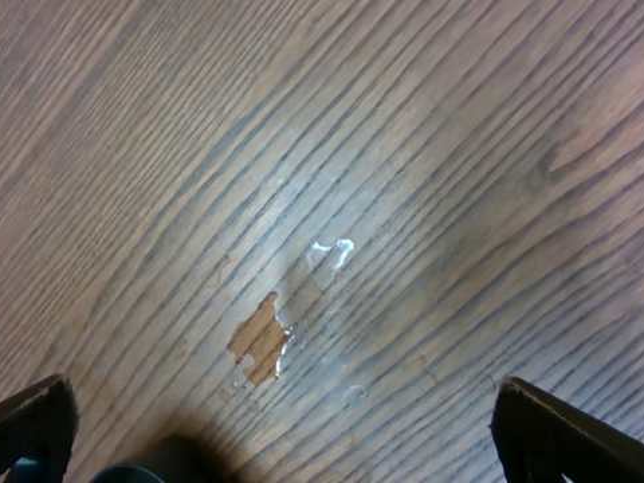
Distance, the spot at (306, 395) to the spot at (425, 222)?
[A] 5.7 centimetres
[B] 18.2 centimetres
[C] 10.2 centimetres
C
distance from camera to the spot at (425, 222)?
[A] 11.8 centimetres
[B] 3.9 centimetres
[C] 20.5 centimetres
[D] 6.8 centimetres
C
Estimate how far from the lens the spot at (306, 395) is.
[A] 6.4 centimetres
[B] 21.6 centimetres
[C] 39.8 centimetres
[D] 11.7 centimetres
B
Can you tell how far the spot at (389, 454) is from the camera?
[A] 21.1 centimetres
[B] 38.8 centimetres
A
Please tell me the depth of the spot at (293, 314) as seen from the camera.
[A] 41.2 centimetres
[B] 21.6 centimetres
B
How far from the spot at (447, 48) is the spot at (293, 314)?
[A] 8.0 centimetres
[B] 14.3 centimetres
B
